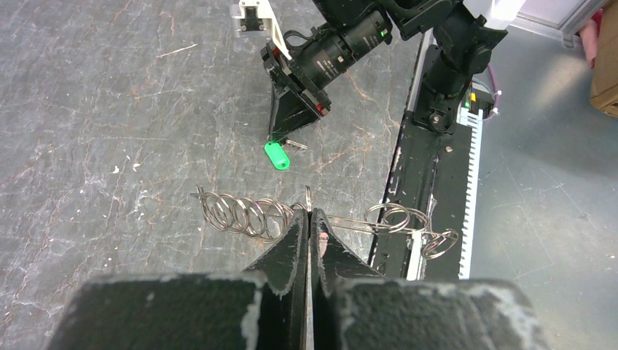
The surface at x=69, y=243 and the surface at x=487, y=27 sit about 579 millimetres from each other.
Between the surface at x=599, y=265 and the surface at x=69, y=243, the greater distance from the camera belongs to the surface at x=599, y=265.
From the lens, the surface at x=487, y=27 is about 405 millimetres away.
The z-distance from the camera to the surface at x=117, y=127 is 441 millimetres.
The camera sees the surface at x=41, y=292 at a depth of 339 millimetres.
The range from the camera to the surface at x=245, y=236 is 394 millimetres.
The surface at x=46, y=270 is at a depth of 348 millimetres.
